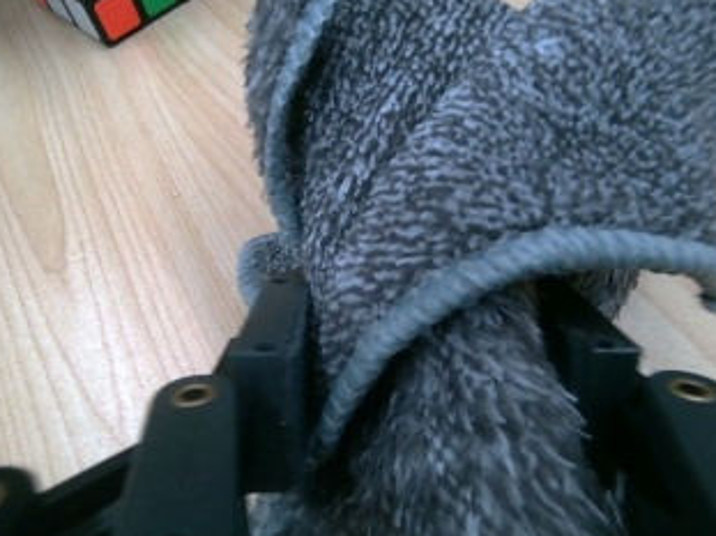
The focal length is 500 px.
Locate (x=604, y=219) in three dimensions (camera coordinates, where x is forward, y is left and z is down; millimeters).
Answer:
(68, -34, -7)

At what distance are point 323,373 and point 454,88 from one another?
0.047 m

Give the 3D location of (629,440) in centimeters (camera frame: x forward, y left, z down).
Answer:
(6.5, -3.6, 2.3)

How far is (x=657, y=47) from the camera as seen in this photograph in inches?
2.88

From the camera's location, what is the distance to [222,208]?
151 millimetres

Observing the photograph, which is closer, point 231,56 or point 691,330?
point 691,330

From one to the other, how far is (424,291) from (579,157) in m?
0.029

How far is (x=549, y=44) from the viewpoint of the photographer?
0.236ft

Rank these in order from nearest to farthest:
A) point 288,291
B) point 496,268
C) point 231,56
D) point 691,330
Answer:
point 496,268 < point 288,291 < point 691,330 < point 231,56

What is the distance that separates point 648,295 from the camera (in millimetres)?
130

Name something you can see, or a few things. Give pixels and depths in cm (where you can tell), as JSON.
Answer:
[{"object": "cloth", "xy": [500, 141], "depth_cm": 6.9}, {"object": "cube", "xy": [111, 12]}]

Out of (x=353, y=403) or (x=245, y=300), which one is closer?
(x=353, y=403)

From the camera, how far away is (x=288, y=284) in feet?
0.292

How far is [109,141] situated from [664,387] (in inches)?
6.73

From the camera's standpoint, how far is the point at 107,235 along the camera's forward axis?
14.8 cm

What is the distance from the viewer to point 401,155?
0.074 metres

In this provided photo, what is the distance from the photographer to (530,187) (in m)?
0.068

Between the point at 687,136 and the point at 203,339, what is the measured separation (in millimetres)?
112
